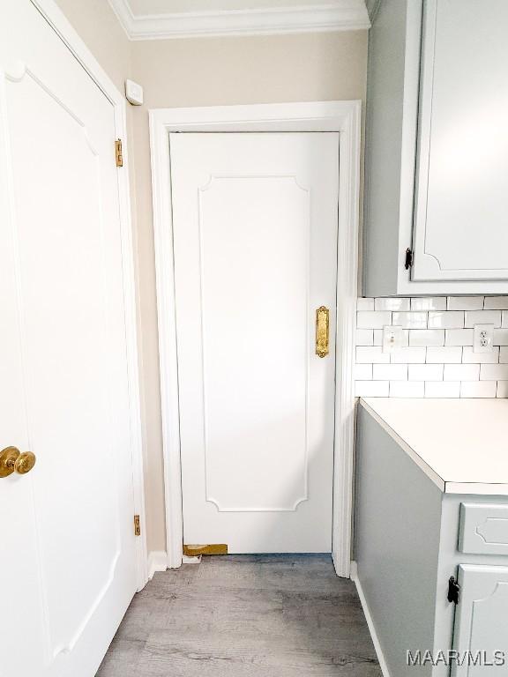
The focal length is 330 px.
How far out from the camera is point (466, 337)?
1.40m

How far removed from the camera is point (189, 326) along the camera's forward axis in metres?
1.50

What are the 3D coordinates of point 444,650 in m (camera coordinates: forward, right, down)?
(0.80, 0.46, 0.76)

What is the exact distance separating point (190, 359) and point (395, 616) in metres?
1.18

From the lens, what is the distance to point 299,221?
145 centimetres

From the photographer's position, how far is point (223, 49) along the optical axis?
4.38ft

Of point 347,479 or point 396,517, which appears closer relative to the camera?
point 396,517

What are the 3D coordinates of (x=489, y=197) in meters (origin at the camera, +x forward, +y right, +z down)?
(1.03, 0.74, -0.44)

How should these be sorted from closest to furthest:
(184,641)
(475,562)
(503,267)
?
(475,562), (503,267), (184,641)

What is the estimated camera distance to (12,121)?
0.75m

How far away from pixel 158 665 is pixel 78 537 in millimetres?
607

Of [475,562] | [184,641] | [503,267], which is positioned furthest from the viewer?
[184,641]

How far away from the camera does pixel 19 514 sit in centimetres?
77

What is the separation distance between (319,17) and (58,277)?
1.40m

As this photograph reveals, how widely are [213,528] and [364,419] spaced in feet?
3.04

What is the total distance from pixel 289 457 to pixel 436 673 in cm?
85

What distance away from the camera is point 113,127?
123cm

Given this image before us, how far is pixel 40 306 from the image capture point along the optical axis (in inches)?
33.3

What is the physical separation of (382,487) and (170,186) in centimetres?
149

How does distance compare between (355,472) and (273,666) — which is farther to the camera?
(355,472)

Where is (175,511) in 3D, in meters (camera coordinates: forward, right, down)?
(1.56, -0.37, 0.82)

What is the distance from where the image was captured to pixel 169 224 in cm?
143
